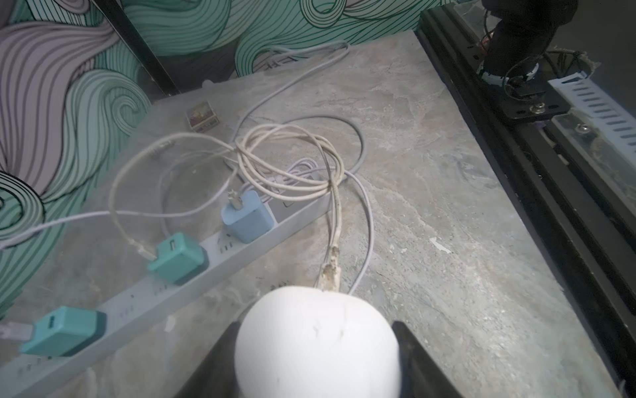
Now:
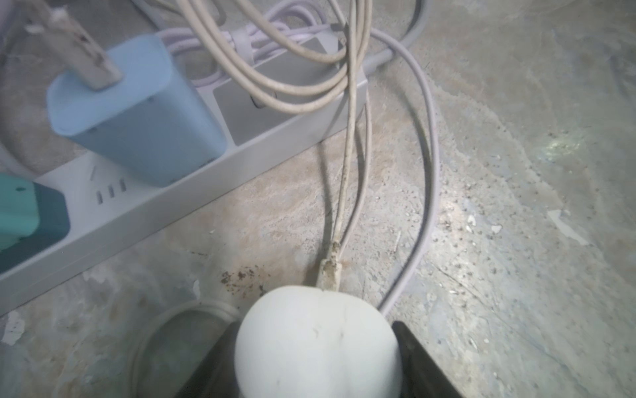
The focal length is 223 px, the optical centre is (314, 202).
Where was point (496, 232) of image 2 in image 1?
[405, 251]
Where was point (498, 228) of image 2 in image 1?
[405, 249]
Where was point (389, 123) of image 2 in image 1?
[350, 206]
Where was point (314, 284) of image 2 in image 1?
[314, 285]
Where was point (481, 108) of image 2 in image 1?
[394, 193]
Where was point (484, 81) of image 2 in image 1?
[395, 180]
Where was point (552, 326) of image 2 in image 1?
[435, 294]
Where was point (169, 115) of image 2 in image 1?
[257, 214]
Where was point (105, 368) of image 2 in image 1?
[215, 338]
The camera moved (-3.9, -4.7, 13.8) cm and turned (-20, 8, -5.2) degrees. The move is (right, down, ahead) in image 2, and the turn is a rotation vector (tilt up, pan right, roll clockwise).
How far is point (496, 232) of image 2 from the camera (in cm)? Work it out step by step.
In image 1: (405, 251)
Lens distortion: small
Without the rotation = (405, 251) rotated by (20, -8, 5.2) degrees = (368, 178)
Disparity in x = 368 - 496 = -128 px
Pixels from centre = 368 - 314 = 54 px
Depth = (focal length × move right - pixels from centre × move ahead) / disparity = (223 × (-3.9) - 54 × 13.8) / (-128) = (-869.7 - 745.2) / (-128) = -1614.9 / (-128) = 12.6 cm
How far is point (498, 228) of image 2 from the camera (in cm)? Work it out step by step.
In image 1: (405, 249)
Lens distortion: small
Without the rotation = (405, 249) rotated by (20, -8, 5.2) degrees = (368, 176)
Disparity in x = 368 - 498 = -130 px
Pixels from centre = 368 - 314 = 54 px
Depth = (focal length × move right - pixels from centre × move ahead) / disparity = (223 × (-3.9) - 54 × 13.8) / (-130) = (-869.7 - 745.2) / (-130) = -1614.9 / (-130) = 12.4 cm
